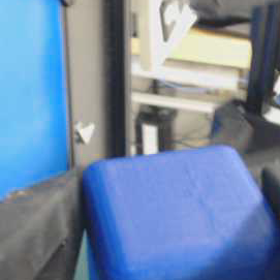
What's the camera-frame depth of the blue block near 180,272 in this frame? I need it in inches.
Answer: 4.7 inches
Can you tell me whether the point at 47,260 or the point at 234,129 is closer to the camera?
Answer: the point at 47,260
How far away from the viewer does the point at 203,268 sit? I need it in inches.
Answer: 4.7 inches
